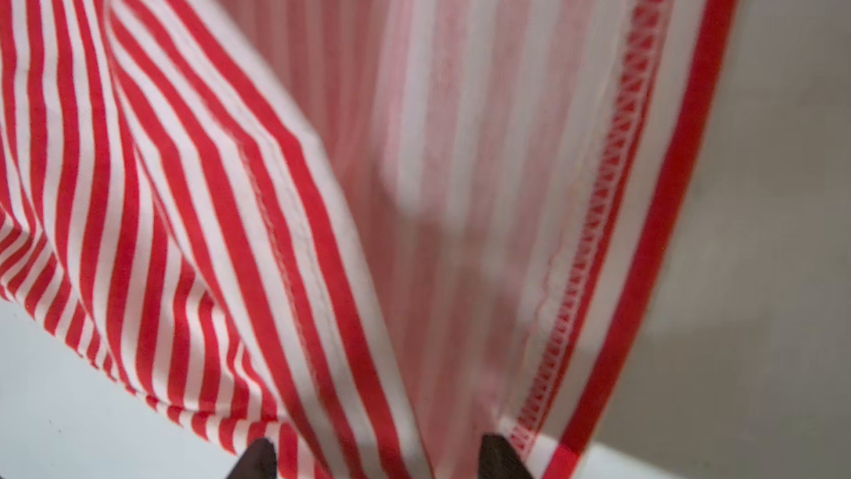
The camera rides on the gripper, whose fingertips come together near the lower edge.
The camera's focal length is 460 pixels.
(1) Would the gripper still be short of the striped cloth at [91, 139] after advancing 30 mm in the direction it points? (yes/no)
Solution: yes
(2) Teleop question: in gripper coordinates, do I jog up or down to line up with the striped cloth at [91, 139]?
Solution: up
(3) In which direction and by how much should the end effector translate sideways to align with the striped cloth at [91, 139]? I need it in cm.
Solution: 8.0 cm to the left
